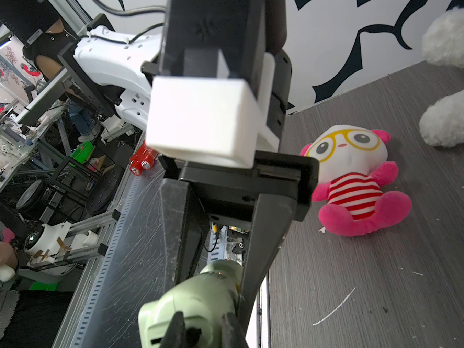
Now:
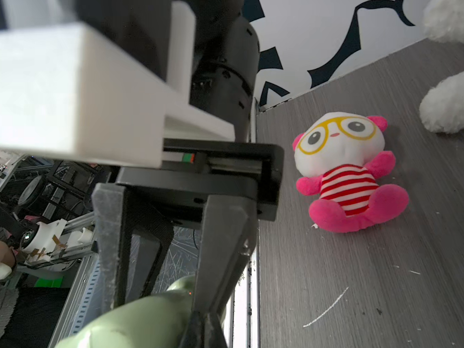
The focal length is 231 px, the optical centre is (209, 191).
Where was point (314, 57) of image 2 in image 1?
[319, 75]
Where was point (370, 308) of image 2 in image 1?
[377, 307]
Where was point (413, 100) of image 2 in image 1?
[412, 116]
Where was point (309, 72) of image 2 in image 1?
[314, 88]
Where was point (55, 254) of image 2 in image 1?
[59, 256]
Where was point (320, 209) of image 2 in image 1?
[329, 213]
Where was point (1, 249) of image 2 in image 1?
[6, 250]
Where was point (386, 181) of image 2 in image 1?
[389, 189]
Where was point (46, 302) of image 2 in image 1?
[45, 305]
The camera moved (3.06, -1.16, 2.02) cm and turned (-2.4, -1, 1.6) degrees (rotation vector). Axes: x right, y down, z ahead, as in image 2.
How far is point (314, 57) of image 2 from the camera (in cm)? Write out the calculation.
In image 1: (319, 75)
Lens distortion: small, but non-square pixels can throw off triangulation
Estimated depth: about 56.0 cm
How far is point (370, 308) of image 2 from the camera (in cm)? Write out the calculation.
In image 1: (377, 307)
Lens distortion: small, but non-square pixels can throw off triangulation
Estimated depth: about 28.7 cm
